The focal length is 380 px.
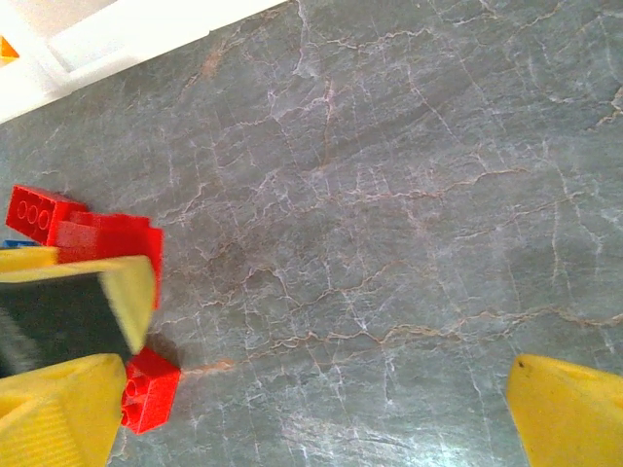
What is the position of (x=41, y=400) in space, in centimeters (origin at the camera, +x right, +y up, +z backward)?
(-4.9, -3.0, -6.8)

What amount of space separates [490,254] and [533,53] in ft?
0.245

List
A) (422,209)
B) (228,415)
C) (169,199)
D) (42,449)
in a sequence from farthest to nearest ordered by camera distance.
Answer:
(169,199)
(228,415)
(422,209)
(42,449)

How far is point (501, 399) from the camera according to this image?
0.132 metres

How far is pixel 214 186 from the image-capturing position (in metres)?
0.208

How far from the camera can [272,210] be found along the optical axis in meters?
0.187

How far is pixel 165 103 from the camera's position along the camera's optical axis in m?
0.234

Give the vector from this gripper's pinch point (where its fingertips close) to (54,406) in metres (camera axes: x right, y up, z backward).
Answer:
(-0.048, 0.003, 0.024)

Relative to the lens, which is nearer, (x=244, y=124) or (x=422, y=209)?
(x=422, y=209)

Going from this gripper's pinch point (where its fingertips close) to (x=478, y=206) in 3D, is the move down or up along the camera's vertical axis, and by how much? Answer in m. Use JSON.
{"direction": "up", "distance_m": 0.044}

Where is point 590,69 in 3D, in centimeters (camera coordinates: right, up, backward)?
(9.3, 5.4, -12.7)

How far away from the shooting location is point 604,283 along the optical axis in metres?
0.121

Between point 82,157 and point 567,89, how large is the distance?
0.295 meters

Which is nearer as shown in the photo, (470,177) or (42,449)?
(42,449)

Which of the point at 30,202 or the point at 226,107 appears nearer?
the point at 226,107

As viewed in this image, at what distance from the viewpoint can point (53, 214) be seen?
250 mm

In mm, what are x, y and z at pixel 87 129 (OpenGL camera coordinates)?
(-166, 73, -275)

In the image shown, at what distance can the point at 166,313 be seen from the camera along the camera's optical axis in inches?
8.57

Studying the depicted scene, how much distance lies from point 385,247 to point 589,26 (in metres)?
0.104

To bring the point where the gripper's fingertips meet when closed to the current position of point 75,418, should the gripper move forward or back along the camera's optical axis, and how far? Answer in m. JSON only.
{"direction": "back", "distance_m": 0.018}

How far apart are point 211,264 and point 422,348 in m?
0.116

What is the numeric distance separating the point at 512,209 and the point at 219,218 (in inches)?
5.50

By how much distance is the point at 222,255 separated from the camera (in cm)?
20.0

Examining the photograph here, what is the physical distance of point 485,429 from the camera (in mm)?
133

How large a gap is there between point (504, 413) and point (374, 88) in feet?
0.449

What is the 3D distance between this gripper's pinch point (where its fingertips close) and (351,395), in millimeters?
75

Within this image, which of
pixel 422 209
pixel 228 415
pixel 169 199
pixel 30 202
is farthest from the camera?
pixel 30 202
